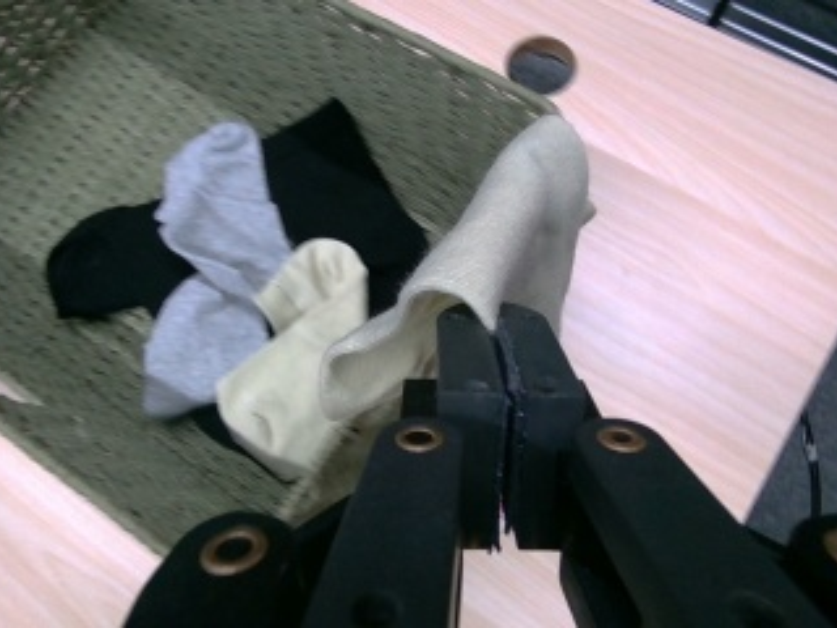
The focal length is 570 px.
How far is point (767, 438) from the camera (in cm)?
33.2
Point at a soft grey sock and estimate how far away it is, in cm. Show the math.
Location: (215, 215)
Opposite edges: (207, 401), (233, 125)
Size in the image = sqrt((233 - 207)^2 + (401 - 125)^2) = 277 px
Actual size: about 18.3 cm
Distance = focal length * actual size / size in the image = 570 * 18.3 / 277 = 37.7 cm
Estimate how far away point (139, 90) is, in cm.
41.9
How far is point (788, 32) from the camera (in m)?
1.080
